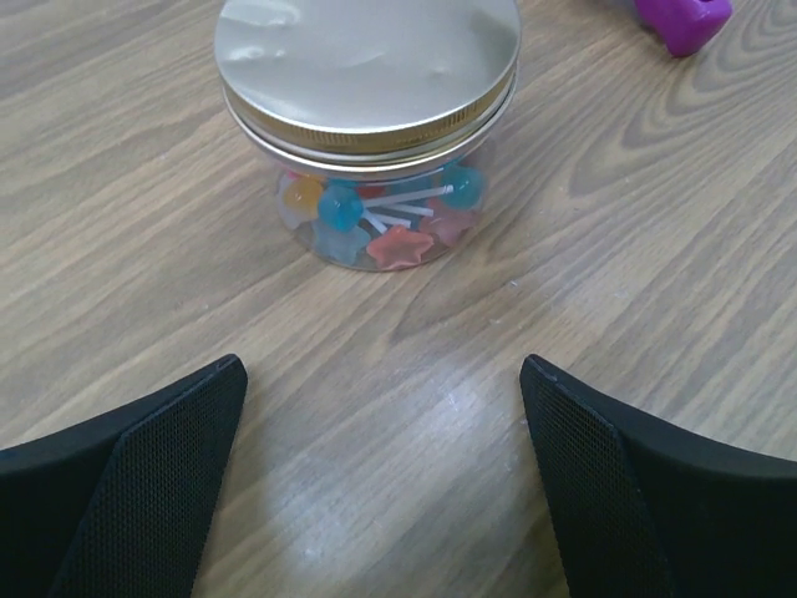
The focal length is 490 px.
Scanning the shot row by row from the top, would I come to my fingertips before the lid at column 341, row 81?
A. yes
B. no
B
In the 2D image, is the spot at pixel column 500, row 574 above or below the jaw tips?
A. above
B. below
B
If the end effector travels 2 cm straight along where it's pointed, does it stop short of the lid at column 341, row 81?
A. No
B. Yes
B
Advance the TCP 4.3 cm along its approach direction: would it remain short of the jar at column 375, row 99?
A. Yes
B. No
B
